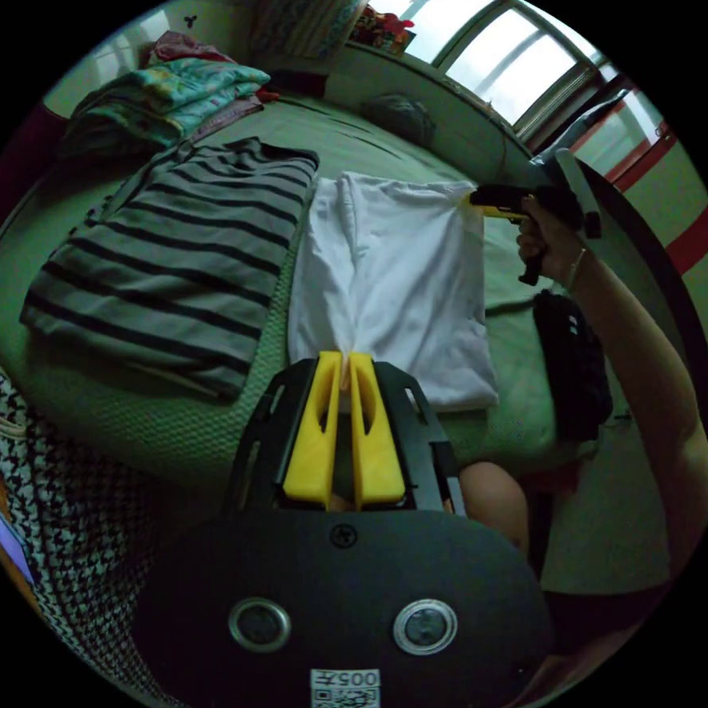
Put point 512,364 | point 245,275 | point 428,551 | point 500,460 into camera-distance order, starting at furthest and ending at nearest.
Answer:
1. point 512,364
2. point 500,460
3. point 245,275
4. point 428,551

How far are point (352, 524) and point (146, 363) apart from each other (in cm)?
22.5

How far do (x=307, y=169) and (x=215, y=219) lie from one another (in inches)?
7.57

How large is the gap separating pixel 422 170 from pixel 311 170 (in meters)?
0.661

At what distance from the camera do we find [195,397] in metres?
0.185

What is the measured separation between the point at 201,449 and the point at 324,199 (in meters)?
0.387

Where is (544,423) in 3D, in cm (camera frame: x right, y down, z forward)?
(44.4, 15.3, 39.7)

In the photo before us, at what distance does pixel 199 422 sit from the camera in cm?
18.3

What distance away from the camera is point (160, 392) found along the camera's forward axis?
170mm

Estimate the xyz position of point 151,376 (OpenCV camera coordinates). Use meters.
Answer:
(-0.202, 0.020, 0.168)

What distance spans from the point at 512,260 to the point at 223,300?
0.879 meters

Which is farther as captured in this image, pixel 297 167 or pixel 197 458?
pixel 297 167

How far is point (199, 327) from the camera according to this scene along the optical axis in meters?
0.186

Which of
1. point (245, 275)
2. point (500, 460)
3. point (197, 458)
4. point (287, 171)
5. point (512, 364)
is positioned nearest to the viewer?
point (197, 458)

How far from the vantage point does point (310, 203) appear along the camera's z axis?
31.1cm

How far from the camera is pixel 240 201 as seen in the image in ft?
0.760

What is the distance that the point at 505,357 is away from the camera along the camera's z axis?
1.346ft

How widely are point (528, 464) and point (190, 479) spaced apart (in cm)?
60.9

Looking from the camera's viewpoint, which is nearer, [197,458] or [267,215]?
[197,458]

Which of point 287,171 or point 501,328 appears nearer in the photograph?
point 287,171

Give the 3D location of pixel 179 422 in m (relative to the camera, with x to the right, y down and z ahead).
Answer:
(-0.173, 0.065, 0.174)

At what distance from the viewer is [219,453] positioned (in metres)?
0.187

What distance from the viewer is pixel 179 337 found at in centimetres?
17.2
